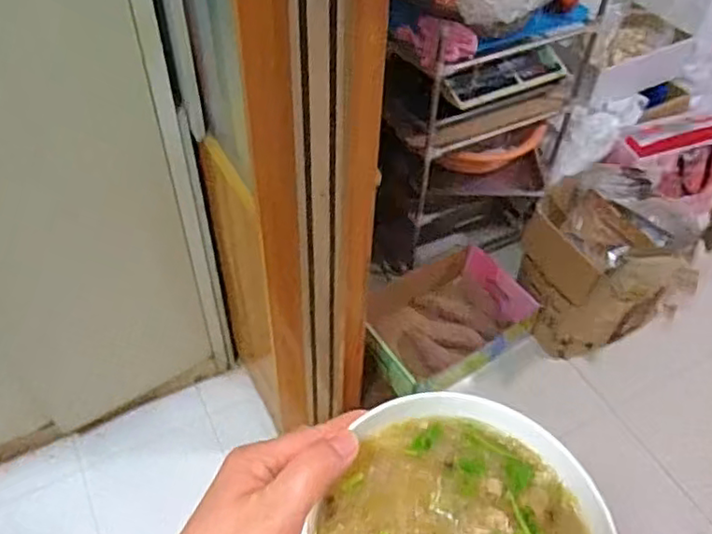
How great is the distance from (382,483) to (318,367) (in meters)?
0.956

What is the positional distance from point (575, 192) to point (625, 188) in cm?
12.5

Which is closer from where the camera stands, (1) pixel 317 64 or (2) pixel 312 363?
(1) pixel 317 64

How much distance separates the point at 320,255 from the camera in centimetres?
107.1

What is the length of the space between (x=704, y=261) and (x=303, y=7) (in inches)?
46.92

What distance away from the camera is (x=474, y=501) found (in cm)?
32.9

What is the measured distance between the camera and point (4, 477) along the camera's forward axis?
1422 mm

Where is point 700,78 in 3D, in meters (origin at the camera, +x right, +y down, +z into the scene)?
(1.073, -0.587, 1.987)

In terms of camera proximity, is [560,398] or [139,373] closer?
[139,373]

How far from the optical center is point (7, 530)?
143.6 cm

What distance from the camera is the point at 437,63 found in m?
1.260

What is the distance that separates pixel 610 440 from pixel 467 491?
139.3 cm

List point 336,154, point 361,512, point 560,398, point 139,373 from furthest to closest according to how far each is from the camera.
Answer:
point 560,398 → point 139,373 → point 336,154 → point 361,512

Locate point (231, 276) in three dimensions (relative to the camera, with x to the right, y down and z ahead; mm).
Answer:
(-277, 22, 1418)

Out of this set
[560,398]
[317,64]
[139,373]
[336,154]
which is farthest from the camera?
[560,398]

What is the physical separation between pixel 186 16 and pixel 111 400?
0.917 meters

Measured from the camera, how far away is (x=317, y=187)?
949 millimetres

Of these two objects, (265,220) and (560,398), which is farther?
(560,398)

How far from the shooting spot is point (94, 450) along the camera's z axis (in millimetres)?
1499

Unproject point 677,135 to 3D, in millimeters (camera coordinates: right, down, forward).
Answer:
(909, -371, 1802)

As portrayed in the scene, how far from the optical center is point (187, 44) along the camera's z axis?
973 millimetres

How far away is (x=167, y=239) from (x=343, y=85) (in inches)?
24.29

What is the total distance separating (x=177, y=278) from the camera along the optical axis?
4.527ft
